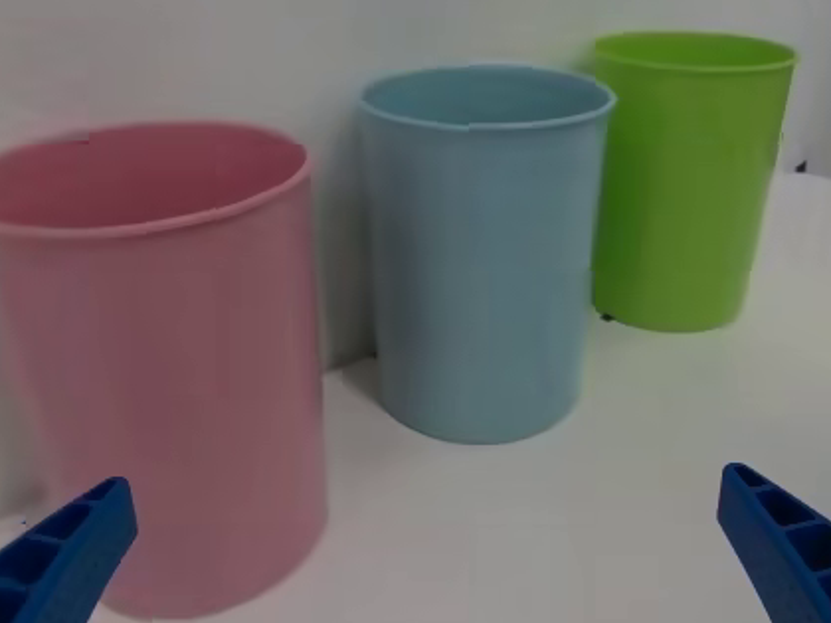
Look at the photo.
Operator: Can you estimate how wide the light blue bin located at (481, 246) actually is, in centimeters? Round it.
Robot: 15
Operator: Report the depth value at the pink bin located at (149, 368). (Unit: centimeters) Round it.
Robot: 34
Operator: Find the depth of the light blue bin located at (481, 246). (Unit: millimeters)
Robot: 465
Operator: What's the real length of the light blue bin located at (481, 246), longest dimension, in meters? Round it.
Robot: 0.27
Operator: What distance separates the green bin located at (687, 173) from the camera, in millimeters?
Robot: 602
